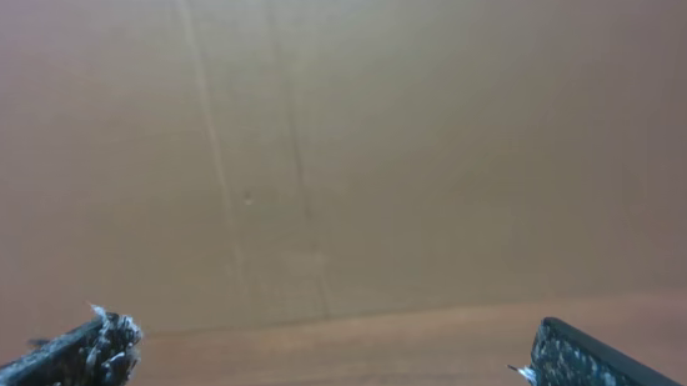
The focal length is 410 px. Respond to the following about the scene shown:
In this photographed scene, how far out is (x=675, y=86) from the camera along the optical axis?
53.2cm

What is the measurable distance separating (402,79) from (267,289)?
1.333ft

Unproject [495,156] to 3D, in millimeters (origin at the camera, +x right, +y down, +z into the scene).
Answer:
(220, -53, 589)

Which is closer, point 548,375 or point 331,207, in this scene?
point 548,375

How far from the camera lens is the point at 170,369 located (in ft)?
2.018

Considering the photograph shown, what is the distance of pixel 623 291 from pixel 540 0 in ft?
1.408

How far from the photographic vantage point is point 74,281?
2.481ft

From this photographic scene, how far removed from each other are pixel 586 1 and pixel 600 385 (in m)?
0.603

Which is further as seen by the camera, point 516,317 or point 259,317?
point 259,317

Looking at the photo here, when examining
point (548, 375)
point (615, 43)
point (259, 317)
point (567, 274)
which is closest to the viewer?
point (548, 375)

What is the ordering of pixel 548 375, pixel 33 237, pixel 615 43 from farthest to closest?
pixel 33 237
pixel 615 43
pixel 548 375

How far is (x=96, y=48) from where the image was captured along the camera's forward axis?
0.655 meters

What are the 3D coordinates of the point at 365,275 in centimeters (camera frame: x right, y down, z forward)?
(3.5, 13.3, 65.8)

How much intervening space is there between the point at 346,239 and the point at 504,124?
0.956 feet

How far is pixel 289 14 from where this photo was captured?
59.5 cm

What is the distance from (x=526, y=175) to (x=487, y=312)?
0.211 metres

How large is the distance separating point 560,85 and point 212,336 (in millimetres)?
672

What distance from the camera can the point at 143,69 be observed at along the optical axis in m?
0.650

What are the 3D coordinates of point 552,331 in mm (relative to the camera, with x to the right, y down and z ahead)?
(45, 30, 88)

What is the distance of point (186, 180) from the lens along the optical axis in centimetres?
67.8

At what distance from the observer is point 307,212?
654 millimetres

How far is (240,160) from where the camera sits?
65.5 centimetres

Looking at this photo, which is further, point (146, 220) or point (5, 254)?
point (5, 254)
